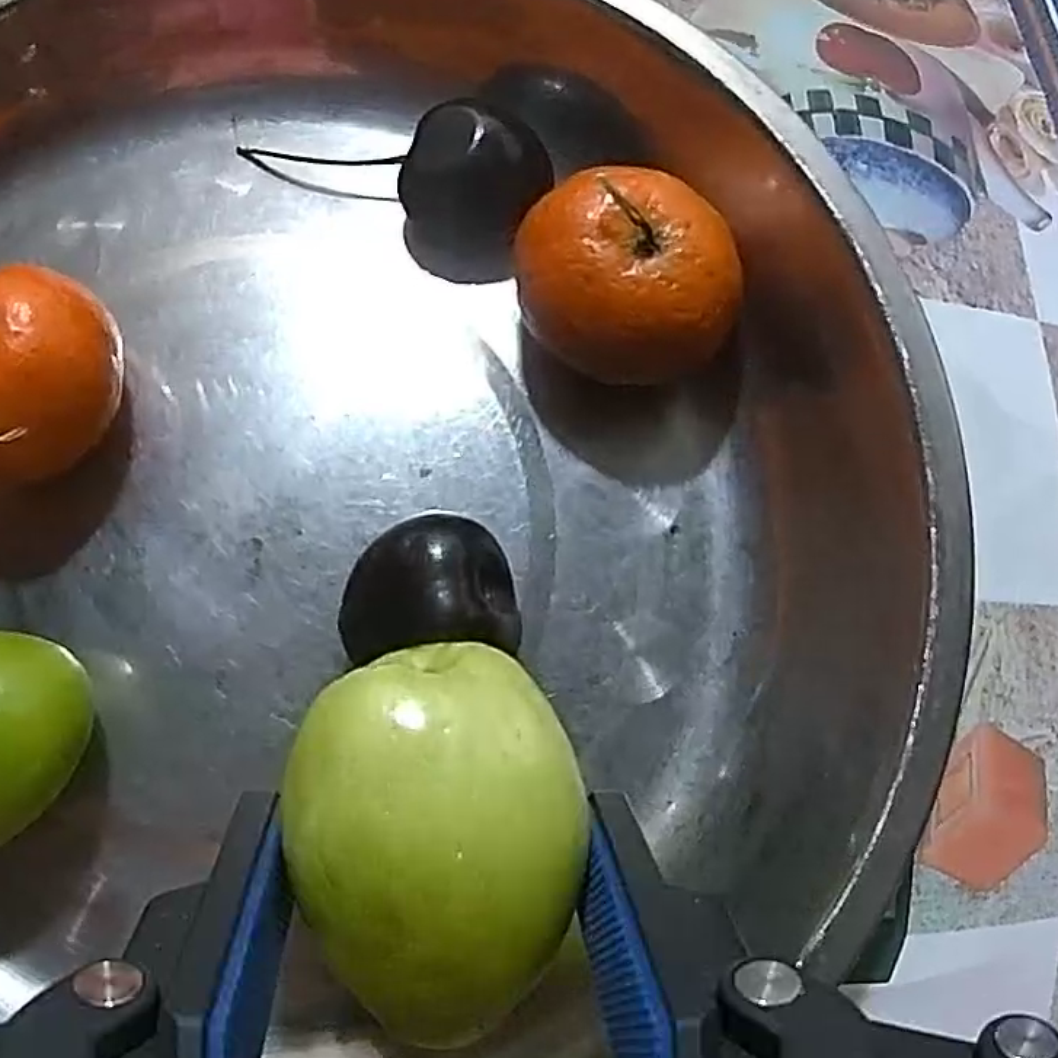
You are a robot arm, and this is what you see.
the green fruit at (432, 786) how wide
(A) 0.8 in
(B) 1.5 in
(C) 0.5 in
B
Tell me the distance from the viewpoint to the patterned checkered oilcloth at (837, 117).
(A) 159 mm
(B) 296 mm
A
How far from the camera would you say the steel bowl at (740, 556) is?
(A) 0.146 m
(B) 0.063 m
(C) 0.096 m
A
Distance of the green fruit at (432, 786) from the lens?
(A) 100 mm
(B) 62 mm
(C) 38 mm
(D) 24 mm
A
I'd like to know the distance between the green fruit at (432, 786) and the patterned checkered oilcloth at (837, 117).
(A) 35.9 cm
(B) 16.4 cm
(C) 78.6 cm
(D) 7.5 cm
B
